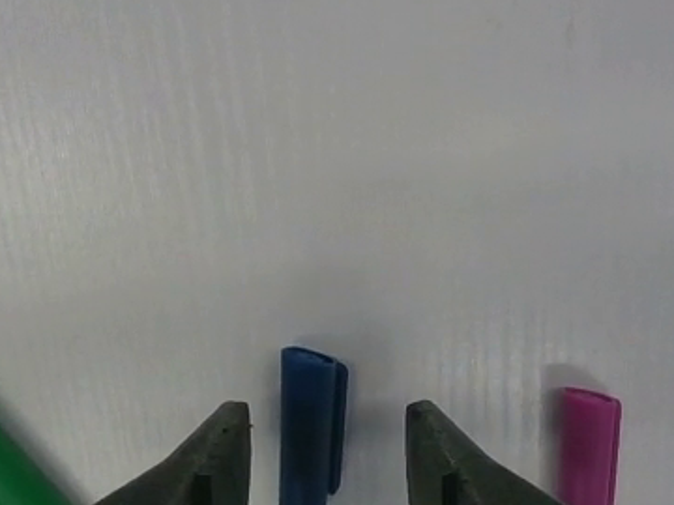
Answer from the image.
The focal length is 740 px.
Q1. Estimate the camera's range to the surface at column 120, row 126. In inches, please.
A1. roughly 5.9 in

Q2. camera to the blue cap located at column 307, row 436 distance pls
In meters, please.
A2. roughly 0.156 m

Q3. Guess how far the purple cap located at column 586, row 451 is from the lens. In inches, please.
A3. roughly 6.3 in

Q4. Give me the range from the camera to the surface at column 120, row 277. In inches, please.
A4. roughly 6.1 in

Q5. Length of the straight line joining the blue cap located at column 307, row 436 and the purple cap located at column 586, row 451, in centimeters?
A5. roughly 6.2 cm

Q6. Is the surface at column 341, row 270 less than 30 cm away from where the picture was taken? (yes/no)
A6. yes

